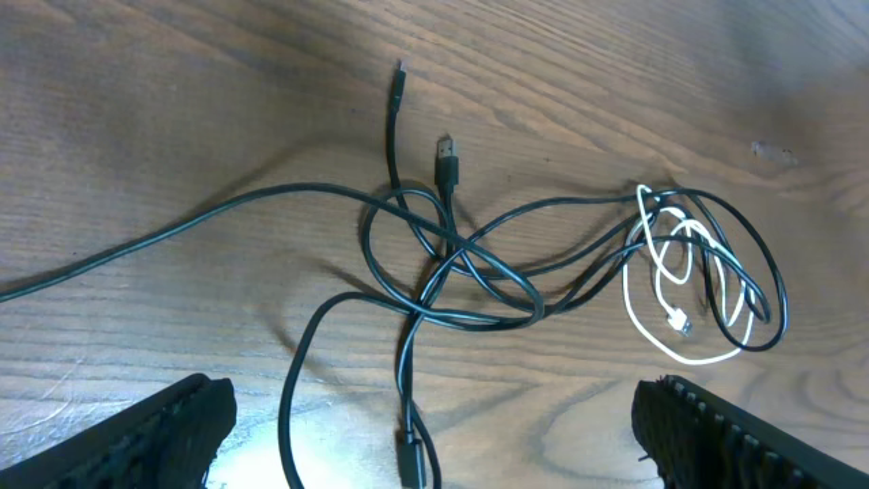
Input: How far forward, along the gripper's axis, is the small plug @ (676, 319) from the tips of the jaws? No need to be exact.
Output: 24 cm
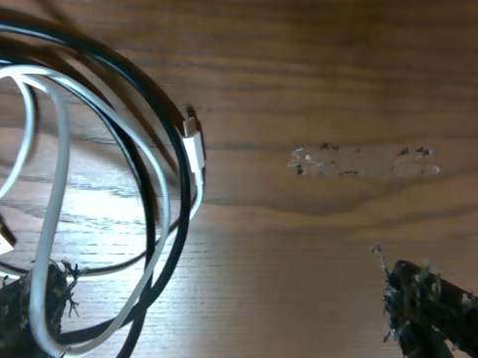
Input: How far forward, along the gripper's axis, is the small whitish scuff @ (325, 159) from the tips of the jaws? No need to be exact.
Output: 8 cm
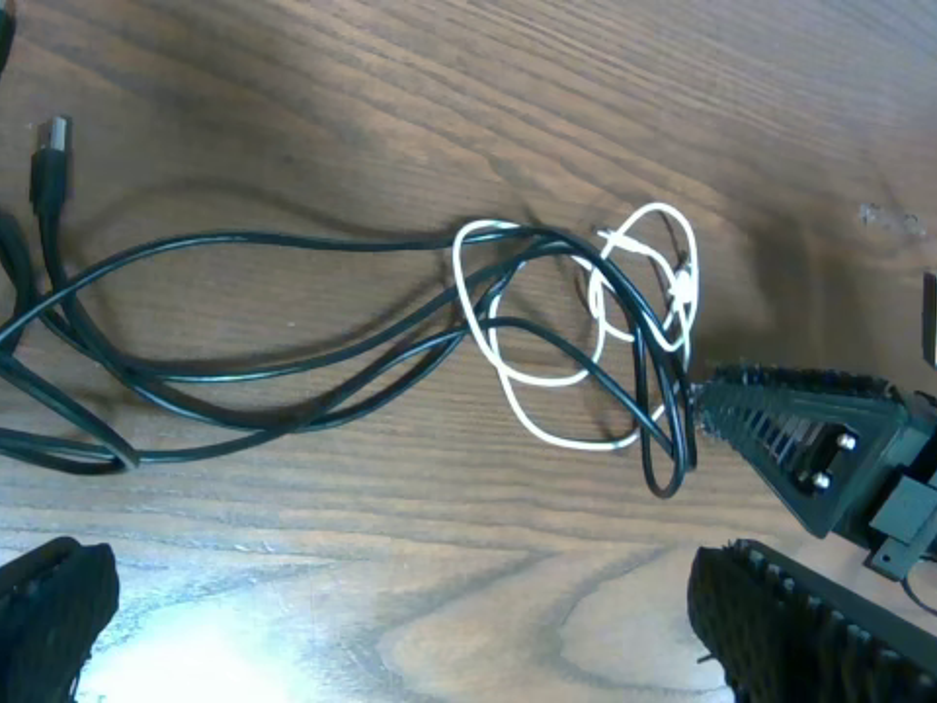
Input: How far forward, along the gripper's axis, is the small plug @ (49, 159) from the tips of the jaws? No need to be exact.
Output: 16 cm
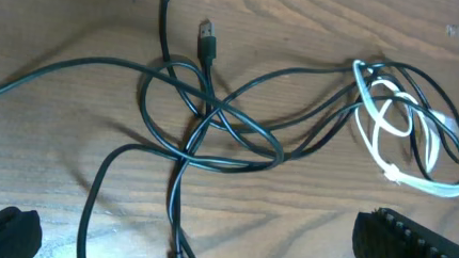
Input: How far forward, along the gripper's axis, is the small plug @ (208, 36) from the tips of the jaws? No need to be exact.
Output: 22 cm
